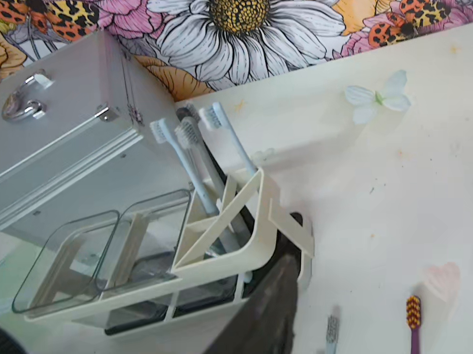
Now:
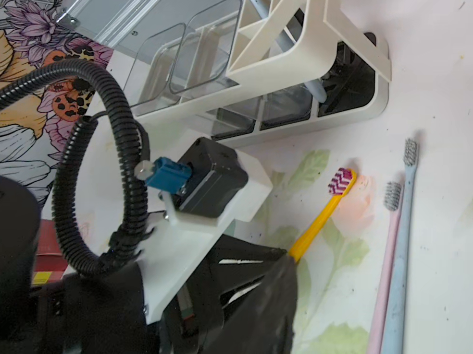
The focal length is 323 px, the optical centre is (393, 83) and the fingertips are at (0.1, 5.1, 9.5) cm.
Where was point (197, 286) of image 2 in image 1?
out of view
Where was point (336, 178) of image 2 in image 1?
out of view
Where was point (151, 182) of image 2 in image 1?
out of view
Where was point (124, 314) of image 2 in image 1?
out of view
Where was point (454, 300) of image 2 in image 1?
out of view
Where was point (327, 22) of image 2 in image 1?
[270, 219]
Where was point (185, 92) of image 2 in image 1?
[113, 288]
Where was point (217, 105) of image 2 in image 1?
[145, 298]
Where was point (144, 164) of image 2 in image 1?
out of view
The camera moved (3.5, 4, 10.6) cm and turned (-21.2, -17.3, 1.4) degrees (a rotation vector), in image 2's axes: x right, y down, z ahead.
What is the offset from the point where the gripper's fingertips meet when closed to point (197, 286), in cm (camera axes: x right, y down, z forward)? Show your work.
In image 1: out of view, so can't triangulate
Depth ≈ 20.1 cm
Right of the camera ≈ -12.2 cm
Down from the camera ≈ 11.8 cm
Offset = (right, down, depth) - fingertips = (-12.2, 11.8, 20.1) - (0.1, 5.1, 9.5) = (-12.3, 6.7, 10.6) cm
Between the fingers? no
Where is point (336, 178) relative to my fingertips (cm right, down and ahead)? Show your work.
In image 1: out of view, so can't triangulate
Depth ≈ 28.8 cm
Right of the camera ≈ -5.1 cm
Down from the camera ≈ 7.8 cm
Offset = (right, down, depth) - fingertips = (-5.1, 7.8, 28.8) - (0.1, 5.1, 9.5) = (-5.2, 2.7, 19.3) cm
Between the fingers? no
